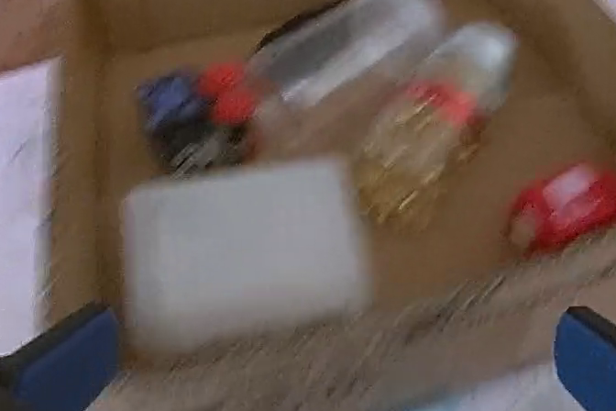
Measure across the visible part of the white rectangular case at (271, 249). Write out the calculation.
Real size: about 8.7 cm
Opposite edges: (123, 275), (365, 234)
Size in pixels = sqrt((365 - 123)^2 + (275 - 234)^2) = 245 px
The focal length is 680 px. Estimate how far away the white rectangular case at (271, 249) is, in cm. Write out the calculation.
Distance from the camera = focal length * real size / size in pixels = 680 * 8.7 / 245 = 24.1 cm
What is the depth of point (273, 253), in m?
0.24
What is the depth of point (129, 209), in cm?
24.5
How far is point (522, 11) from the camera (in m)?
0.38
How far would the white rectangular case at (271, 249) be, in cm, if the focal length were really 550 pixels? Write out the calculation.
Distance from the camera = focal length * real size / size in pixels = 550 * 8.7 / 245 = 19.5 cm
